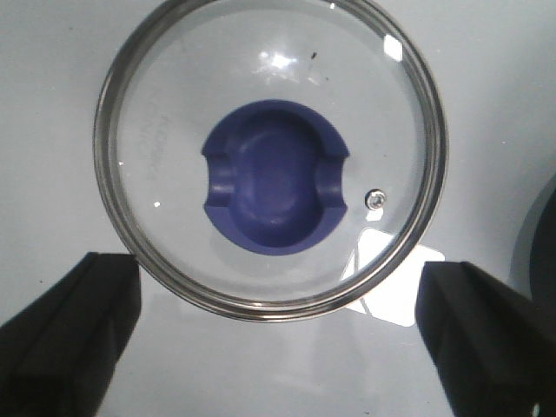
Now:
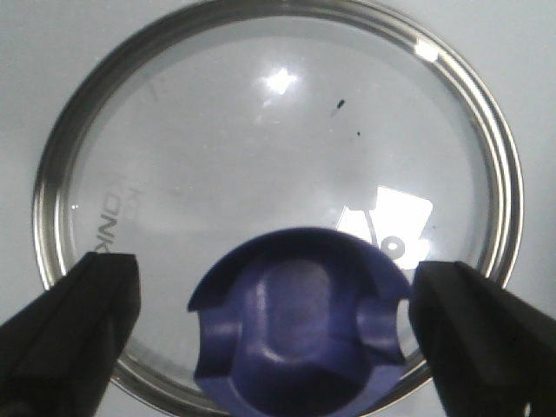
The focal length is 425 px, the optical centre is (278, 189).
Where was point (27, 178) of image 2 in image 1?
[90, 105]
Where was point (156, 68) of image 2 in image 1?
[187, 28]
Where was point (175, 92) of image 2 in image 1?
[199, 46]
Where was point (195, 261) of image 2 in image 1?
[205, 177]
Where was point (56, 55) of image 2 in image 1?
[119, 17]
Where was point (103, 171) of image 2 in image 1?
[144, 103]
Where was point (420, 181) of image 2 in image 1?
[375, 120]
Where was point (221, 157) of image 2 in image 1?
[229, 96]
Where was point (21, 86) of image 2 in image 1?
[93, 38]
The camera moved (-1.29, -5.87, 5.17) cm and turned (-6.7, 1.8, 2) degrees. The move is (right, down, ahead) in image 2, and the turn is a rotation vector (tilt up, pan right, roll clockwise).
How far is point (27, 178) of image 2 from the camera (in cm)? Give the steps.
Match in image 1: (90, 105)
Lens distortion: small
Without the rotation = (90, 105) rotated by (6.7, -1.8, -2) degrees = (64, 57)
Parallax in y = 57 − 178 = -121 px
Pixels from centre = 57 − 189 = -132 px
Depth = (focal length × move down − pixels from centre × move ahead) ÷ parallax = (425 × (-5.87) − (-132) × 5.17) ÷ (-121) = (-2494.75 − (-682.44)) ÷ (-121) = -1812.31 ÷ (-121) = 15.0 cm
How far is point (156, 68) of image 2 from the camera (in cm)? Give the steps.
Match in image 1: (187, 28)
Lens distortion: small
Without the rotation = (187, 28) rotated by (6.7, -1.8, -2) degrees = (161, -29)
Parallax in y = -29 − 68 = -97 px
Pixels from centre = -29 − 189 = -218 px
Depth = (focal length × move down − pixels from centre × move ahead) ÷ parallax = (425 × (-5.87) − (-218) × 5.17) ÷ (-97) = (-2494.75 − (-1127.06)) ÷ (-97) = -1367.69 ÷ (-97) = 14.1 cm
